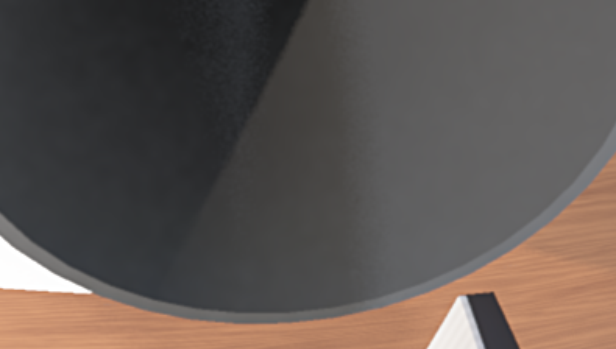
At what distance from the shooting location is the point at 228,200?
0.323ft

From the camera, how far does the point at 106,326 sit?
0.270 m

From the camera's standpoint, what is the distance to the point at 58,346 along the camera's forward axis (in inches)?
10.97

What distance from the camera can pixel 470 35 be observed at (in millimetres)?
97

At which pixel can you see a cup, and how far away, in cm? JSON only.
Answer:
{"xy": [283, 41], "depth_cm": 12.3}

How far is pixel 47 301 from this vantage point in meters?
0.250
